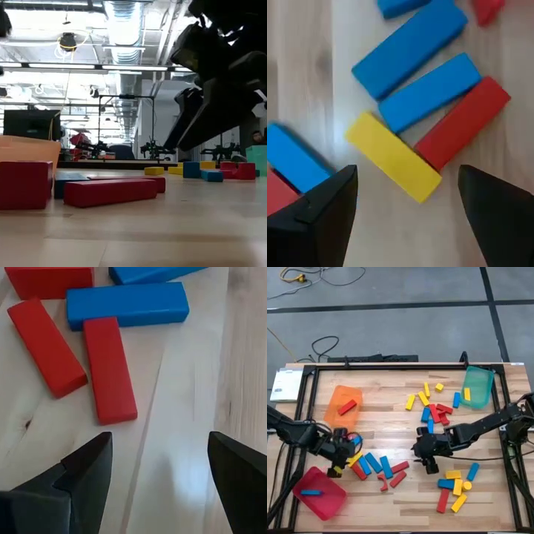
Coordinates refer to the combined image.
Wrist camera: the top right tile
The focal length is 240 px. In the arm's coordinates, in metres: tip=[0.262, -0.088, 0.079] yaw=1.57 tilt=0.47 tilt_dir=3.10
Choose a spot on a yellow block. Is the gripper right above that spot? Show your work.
Yellow block: pixel (393, 156)
Spot straight below the gripper: (398, 172)
Error right in the picture ≈ -0.004 m
Error up in the picture ≈ 0.012 m
Picture right, in the arm's axes = (cos(yaw), sin(yaw)) = (cos(1.57), sin(1.57)) = (0.001, 1.000)
Picture up, in the arm's axes = (-sin(yaw), cos(yaw)) = (-1.000, 0.001)
Move = error right × picture right + error up × picture up = -0.004 × (0.001, 1.000) + 0.012 × (-1.000, 0.001) = (-0.012, -0.004) m
Target = tip + move = (0.262, -0.088) + (-0.012, -0.004) = (0.250, -0.092) m
Distance to move = √((-0.012)² + (-0.004)²) = 0.013 m
Lined up (within 0.02 m)? 0.013 < 0.02, so yes
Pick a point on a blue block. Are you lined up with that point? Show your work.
Blue block: pixel (430, 90)
Spot straight below the gripper: (398, 172)
Error right in the picture ≈ 0.022 m
Error up in the picture ≈ 0.058 m
Picture right, in the arm's axes = (cos(yaw), sin(yaw)) = (cos(1.57), sin(1.57)) = (0.001, 1.000)
Picture up, in the arm's axes = (-sin(yaw), cos(yaw)) = (-1.000, 0.001)
Move = error right × picture right + error up × picture up = 0.022 × (0.001, 1.000) + 0.058 × (-1.000, 0.001) = (-0.058, 0.022) m
Target = tip + move = (0.262, -0.088) + (-0.058, 0.022) = (0.204, -0.066) m
Distance to move = √((-0.058)² + 0.022²) = 0.062 m
Lined up (within 0.02 m)? 0.062 ≥ 0.02, so no
